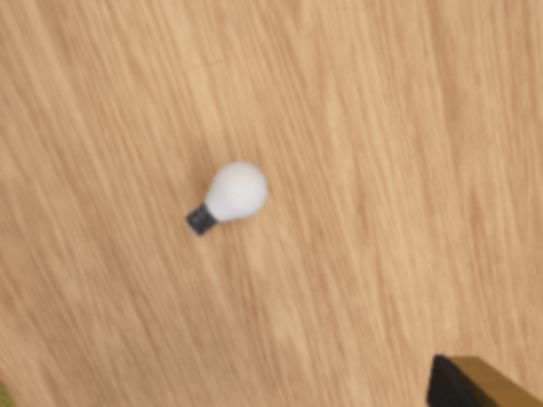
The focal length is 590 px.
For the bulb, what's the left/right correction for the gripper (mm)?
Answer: 10 mm right, approximately.
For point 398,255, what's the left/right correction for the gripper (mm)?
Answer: 105 mm right, approximately.
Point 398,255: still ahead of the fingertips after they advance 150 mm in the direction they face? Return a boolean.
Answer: True
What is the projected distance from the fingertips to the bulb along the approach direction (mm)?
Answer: Approximately 179 mm.
